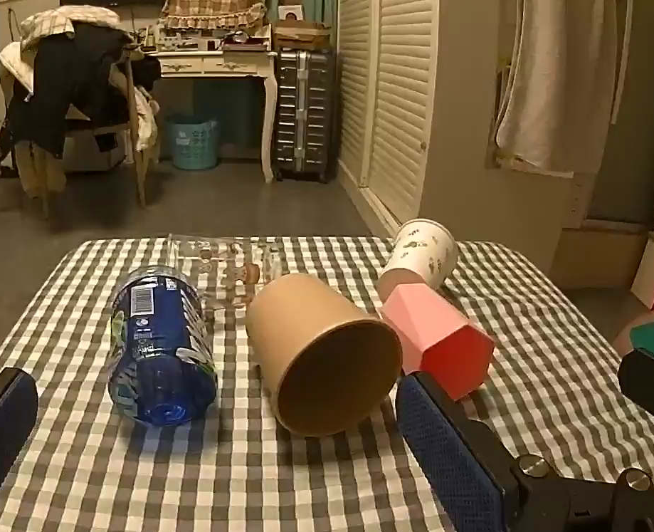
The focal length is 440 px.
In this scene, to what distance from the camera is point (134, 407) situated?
239 millimetres

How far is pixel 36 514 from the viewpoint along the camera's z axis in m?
0.17

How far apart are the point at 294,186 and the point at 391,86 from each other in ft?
2.81

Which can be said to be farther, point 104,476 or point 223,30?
point 223,30

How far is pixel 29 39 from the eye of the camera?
3.715 feet

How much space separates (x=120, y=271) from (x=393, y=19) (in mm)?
1560

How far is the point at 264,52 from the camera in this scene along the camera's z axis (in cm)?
197.9

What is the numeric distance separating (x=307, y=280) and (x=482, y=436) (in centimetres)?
22.6

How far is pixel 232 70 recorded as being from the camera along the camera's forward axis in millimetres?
1978

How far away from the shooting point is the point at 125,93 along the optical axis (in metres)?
1.54

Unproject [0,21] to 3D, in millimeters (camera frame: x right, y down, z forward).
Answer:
(-2021, -1629, 1927)

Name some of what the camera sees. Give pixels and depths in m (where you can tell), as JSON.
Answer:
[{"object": "pink faceted cup", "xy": [435, 337], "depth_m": 0.284}, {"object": "blue plastic bottle", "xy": [161, 353], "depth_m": 0.230}, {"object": "brown paper cup", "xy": [321, 356]}, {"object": "checked table", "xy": [232, 509], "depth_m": 0.212}, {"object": "white printed cup", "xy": [420, 254], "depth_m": 0.394}, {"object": "clear glass", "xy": [225, 267]}]

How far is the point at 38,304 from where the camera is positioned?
0.34 meters

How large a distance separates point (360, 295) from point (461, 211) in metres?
0.98

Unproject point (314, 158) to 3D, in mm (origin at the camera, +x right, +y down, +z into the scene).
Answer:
(-57, -569, 2298)

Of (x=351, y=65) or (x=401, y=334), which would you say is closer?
(x=401, y=334)

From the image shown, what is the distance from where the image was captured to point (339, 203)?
2.13 metres

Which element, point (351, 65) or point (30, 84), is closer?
point (30, 84)
